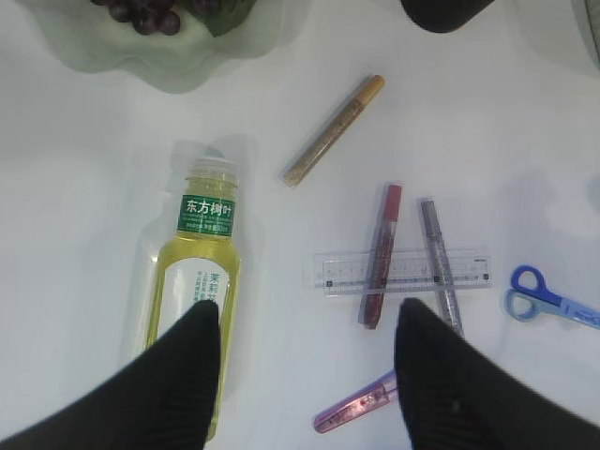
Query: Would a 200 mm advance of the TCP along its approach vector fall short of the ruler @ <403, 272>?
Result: Yes
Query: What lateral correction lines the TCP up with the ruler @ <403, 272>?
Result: Right: 8.9 cm
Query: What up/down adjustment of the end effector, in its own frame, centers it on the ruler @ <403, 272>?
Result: Down: 12.9 cm
